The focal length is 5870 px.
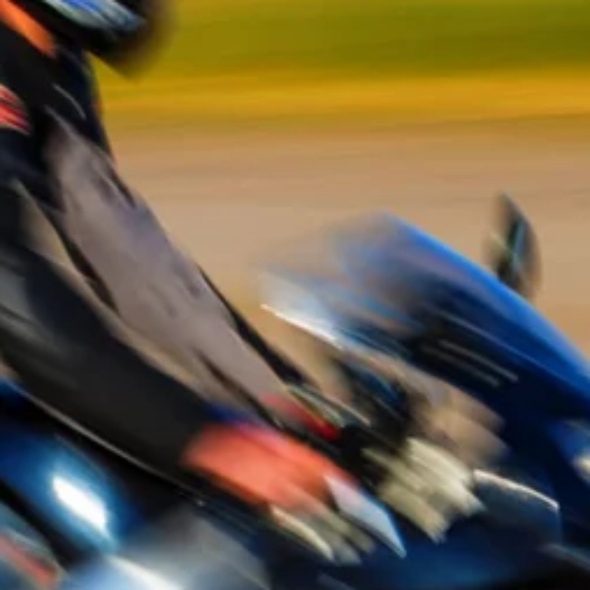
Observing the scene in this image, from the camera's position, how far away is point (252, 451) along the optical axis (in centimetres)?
677

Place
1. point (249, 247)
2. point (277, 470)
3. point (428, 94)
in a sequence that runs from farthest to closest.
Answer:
1. point (428, 94)
2. point (249, 247)
3. point (277, 470)

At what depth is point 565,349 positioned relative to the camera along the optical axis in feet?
23.9

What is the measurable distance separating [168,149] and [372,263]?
2338cm

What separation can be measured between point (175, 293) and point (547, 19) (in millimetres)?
46406

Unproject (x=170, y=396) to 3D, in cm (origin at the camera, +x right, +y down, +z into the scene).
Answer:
(-14, 12, 683)

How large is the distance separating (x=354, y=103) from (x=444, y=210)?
10.7 metres

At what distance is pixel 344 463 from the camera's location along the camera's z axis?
23.2ft

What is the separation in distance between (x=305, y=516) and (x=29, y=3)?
2.60ft

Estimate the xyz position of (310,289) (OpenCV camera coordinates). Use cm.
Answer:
(2, -1, 730)

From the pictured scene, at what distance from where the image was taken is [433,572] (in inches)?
270

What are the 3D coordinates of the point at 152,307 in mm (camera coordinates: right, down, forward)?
(-172, 15, 7052)

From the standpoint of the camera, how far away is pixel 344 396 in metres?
7.27

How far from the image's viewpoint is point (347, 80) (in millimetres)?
42011

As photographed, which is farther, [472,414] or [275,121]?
[275,121]

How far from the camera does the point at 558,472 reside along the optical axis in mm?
6965

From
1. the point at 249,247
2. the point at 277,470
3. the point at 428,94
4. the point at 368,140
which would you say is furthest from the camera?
the point at 428,94

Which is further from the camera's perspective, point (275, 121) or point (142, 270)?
point (275, 121)

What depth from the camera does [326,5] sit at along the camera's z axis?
6023 centimetres

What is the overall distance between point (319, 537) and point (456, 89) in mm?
32076

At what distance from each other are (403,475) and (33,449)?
0.51m

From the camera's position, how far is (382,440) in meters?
7.08

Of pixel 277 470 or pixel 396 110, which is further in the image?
pixel 396 110
